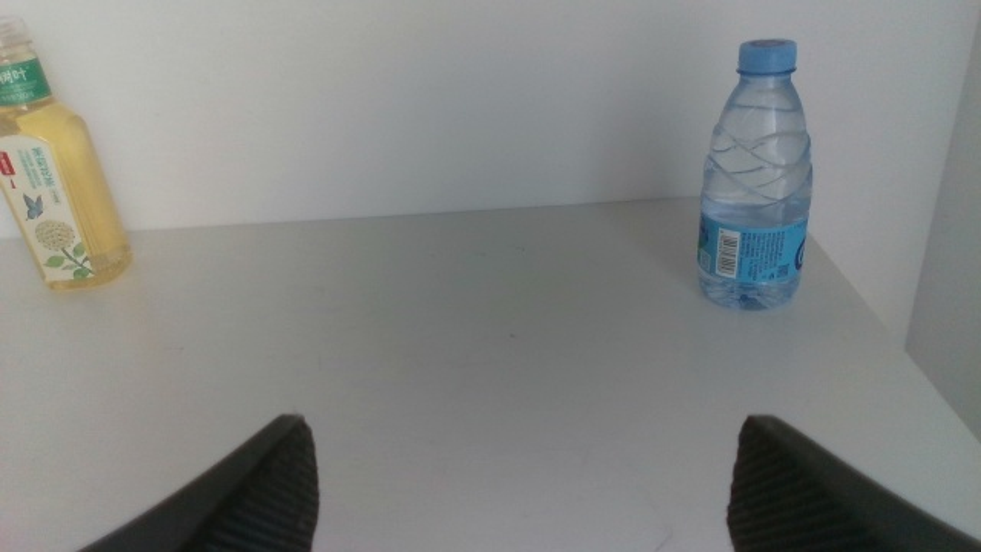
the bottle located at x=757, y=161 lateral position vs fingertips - Right 0.15 metres
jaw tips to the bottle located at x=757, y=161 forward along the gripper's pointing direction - 0.30 metres
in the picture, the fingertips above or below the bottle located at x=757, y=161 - Below
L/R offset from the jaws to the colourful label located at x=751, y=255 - Right 0.15 metres
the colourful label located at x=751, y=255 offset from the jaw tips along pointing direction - 0.30 metres
